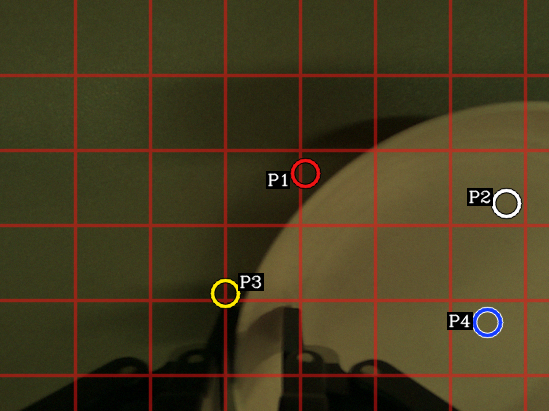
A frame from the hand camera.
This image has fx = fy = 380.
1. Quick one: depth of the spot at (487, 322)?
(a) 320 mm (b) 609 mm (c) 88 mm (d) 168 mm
(d) 168 mm
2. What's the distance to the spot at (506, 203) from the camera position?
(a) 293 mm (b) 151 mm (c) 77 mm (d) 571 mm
(b) 151 mm
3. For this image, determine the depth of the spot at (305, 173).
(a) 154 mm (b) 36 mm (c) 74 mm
(a) 154 mm
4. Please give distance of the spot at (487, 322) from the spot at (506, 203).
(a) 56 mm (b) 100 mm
(a) 56 mm
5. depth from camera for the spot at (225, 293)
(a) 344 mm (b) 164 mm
(b) 164 mm
